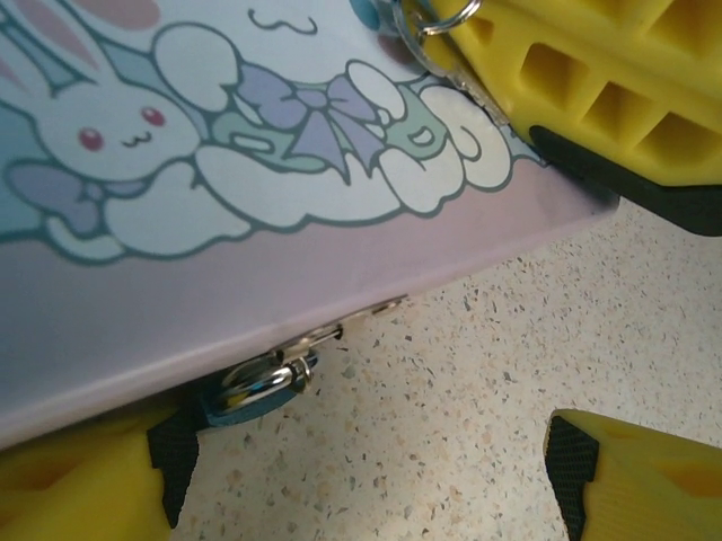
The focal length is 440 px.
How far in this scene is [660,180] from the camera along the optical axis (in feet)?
0.247

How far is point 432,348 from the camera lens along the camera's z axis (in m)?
0.154

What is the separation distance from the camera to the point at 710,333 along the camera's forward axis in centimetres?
29.9

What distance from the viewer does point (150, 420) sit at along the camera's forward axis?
0.270 ft

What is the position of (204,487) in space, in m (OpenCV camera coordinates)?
(-0.036, 0.050, 0.101)

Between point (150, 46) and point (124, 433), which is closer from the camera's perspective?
point (150, 46)

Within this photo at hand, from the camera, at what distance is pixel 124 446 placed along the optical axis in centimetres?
7.2

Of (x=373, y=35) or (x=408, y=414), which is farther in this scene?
(x=408, y=414)

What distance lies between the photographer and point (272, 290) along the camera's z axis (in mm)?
54

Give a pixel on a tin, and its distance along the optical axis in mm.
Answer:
(373, 271), 61 mm

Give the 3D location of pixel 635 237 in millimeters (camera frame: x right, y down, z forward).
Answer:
(180, -21, 286)

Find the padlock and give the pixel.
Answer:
(262, 386)

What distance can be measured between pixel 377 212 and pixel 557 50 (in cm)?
4.2

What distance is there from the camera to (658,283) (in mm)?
280

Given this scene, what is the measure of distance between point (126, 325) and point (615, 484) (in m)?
0.075

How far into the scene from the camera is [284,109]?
0.200 ft

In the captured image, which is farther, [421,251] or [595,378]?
[595,378]

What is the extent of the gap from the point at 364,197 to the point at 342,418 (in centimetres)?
8.2
